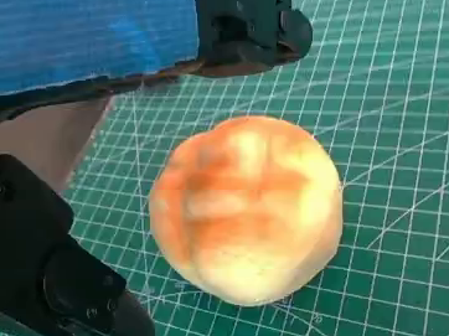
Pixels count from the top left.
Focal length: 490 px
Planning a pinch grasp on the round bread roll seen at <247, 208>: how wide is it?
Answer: 7.4 centimetres, roughly.
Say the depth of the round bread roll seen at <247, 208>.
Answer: It's 16.9 centimetres away.
